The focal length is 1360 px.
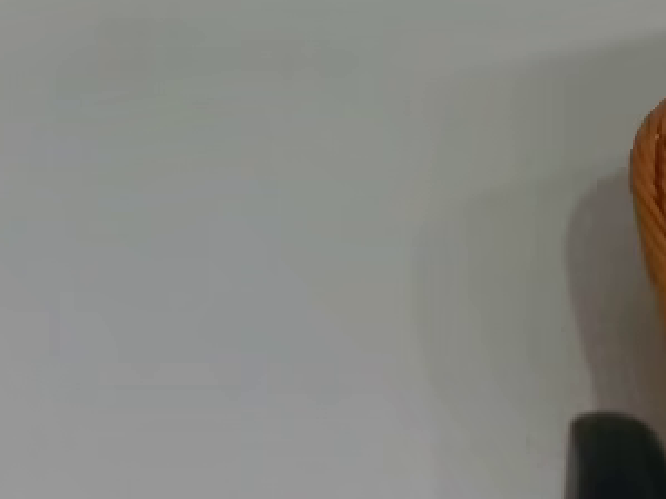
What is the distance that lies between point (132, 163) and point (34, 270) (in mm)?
58

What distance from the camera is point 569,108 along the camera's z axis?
1.859 feet

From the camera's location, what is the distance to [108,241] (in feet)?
1.786

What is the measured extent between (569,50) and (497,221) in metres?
0.086

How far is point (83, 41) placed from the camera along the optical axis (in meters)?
0.576

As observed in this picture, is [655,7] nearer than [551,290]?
No

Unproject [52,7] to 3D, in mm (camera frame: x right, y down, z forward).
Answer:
(-118, -103, 582)

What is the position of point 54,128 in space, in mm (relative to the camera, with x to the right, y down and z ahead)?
(-113, -50, 562)

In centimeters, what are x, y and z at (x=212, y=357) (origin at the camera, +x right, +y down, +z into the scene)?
(-4.6, 4.1, 52.9)

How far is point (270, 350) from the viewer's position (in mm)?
530

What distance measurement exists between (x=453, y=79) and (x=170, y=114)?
4.68 inches

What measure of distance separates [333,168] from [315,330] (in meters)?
0.069

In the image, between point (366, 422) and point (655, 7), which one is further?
point (655, 7)

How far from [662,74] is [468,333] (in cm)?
14.4

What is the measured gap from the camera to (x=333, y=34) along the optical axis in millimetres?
578

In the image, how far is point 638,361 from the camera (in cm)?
52.9

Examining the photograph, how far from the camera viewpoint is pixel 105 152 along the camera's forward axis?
55.8cm

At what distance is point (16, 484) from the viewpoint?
0.512 metres

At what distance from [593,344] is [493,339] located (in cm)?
3.9

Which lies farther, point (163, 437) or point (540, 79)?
point (540, 79)

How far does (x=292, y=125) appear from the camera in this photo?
563mm
